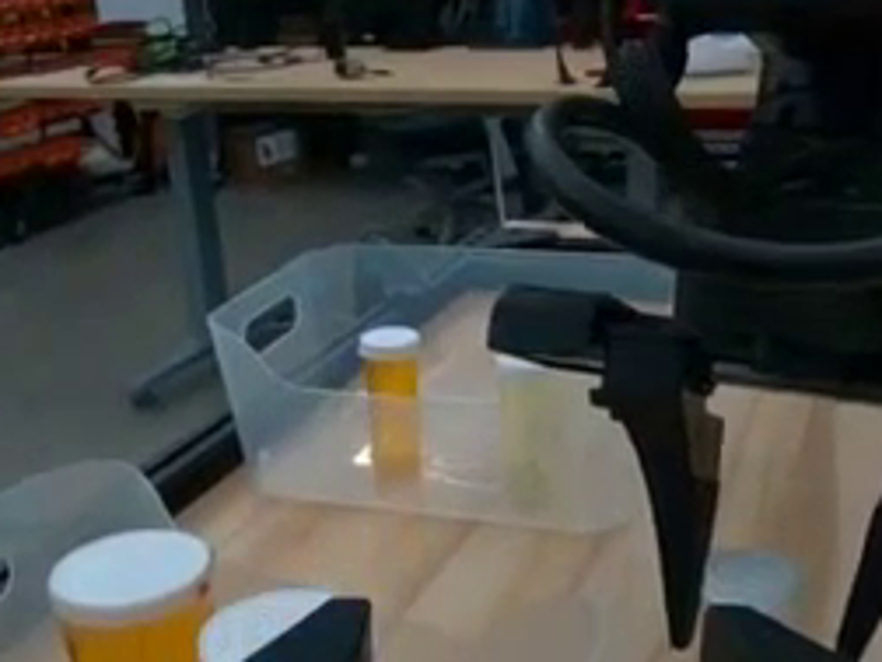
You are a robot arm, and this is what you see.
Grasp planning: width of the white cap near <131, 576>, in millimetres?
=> 46 mm
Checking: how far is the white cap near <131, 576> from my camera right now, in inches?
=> 12.8 in
